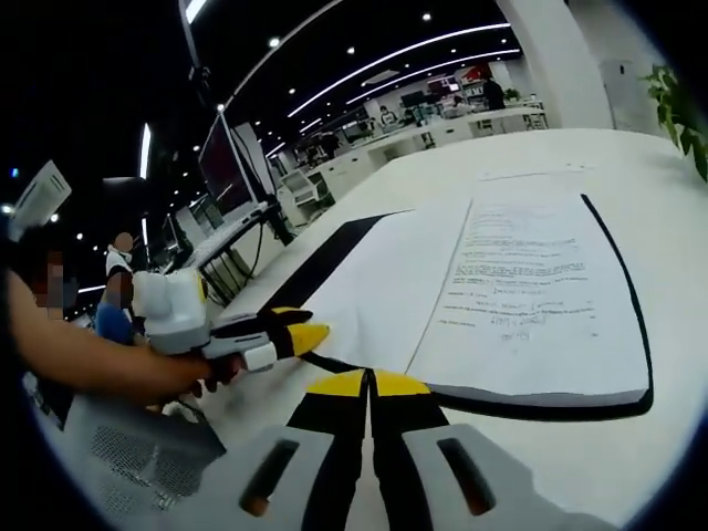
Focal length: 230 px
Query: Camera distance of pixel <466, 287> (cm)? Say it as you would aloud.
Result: twenty centimetres
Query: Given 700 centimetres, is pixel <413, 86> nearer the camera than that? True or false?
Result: true
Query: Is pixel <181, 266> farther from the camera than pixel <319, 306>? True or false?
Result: true
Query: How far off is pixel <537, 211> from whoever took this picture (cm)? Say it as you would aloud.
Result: twenty-three centimetres
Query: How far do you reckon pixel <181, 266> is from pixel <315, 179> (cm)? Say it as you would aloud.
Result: two hundred eighty-six centimetres
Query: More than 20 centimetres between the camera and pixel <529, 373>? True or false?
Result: false
